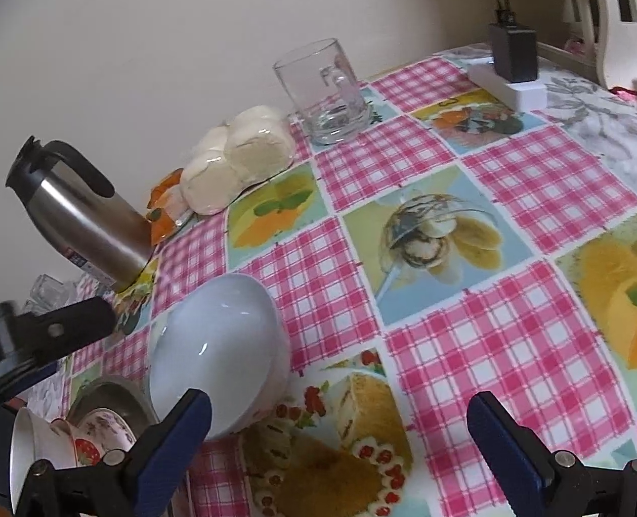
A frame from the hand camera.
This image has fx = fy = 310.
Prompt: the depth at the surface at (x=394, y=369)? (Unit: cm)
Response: 17.4 cm

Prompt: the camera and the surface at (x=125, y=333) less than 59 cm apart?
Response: Yep

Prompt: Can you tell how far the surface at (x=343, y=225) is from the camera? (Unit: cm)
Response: 26.4 cm

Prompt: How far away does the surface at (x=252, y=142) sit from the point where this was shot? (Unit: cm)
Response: 32.7 cm

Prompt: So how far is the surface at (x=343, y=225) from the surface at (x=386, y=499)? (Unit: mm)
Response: 209 mm

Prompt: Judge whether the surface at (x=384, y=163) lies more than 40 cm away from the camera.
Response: Nope

